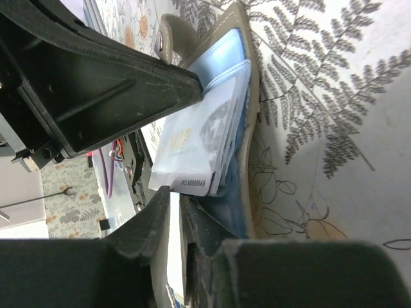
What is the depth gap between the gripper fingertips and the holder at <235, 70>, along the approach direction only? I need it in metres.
0.028 metres
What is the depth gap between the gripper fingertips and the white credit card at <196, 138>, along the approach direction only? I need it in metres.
0.017 metres
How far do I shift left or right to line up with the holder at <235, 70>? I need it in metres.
Right by 0.028 metres
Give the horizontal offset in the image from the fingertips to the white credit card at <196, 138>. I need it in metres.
Right by 0.011 metres
